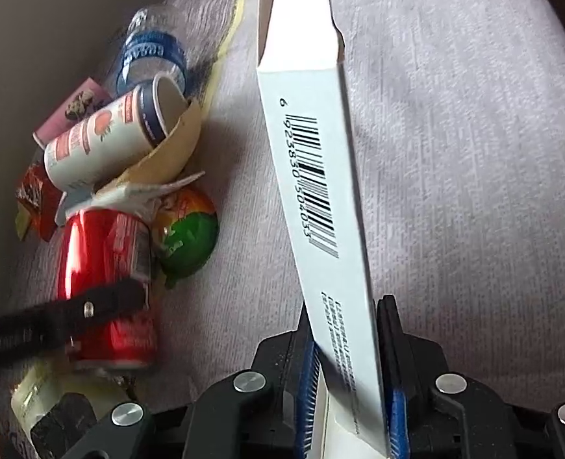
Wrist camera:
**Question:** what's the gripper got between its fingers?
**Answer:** a long white box with a barcode

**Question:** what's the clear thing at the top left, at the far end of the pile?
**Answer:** a plastic bottle with a blue label

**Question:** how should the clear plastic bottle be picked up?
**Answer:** grip it gently around the middle so the thin plastic doesn't get crushed.

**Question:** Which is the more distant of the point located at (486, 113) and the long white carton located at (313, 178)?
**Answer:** the point located at (486, 113)

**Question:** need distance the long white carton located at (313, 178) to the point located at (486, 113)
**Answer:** about 14.8 centimeters

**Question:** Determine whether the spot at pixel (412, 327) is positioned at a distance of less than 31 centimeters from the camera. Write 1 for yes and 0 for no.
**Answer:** 1

